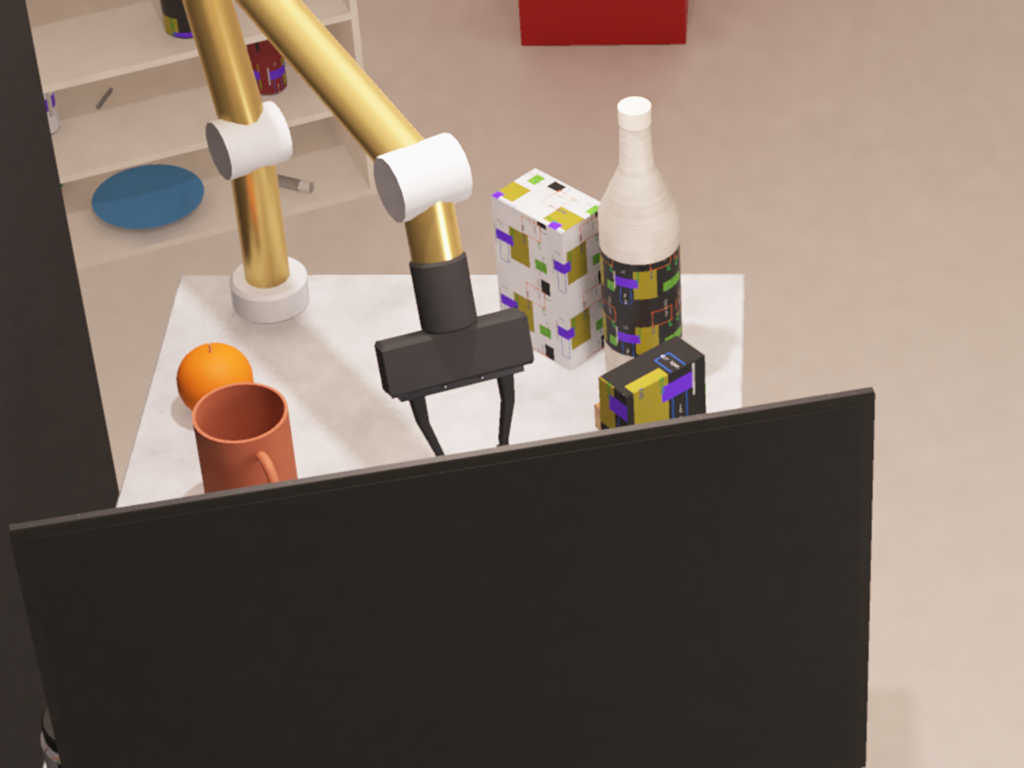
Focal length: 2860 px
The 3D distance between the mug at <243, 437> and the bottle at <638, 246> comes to 0.41 m.
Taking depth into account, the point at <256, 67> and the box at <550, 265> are 1.68 m apart.
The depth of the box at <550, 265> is 2.73 m.
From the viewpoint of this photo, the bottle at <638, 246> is 2.65 m away.
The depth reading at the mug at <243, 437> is 2.67 m.
